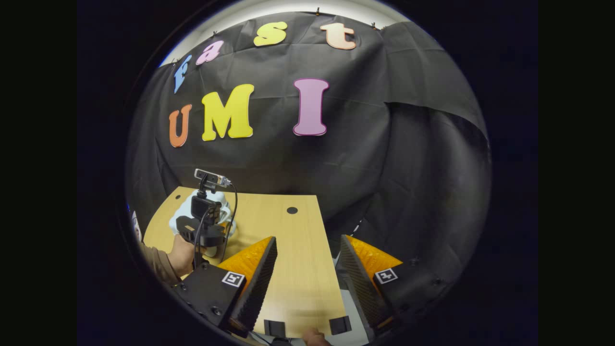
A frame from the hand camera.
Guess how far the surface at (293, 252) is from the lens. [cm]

38.9

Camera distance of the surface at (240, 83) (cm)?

55.1

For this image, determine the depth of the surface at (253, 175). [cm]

71.1

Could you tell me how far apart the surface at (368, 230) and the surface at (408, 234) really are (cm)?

34.4

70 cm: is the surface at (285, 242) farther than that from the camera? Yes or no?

No

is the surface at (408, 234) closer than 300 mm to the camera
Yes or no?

No

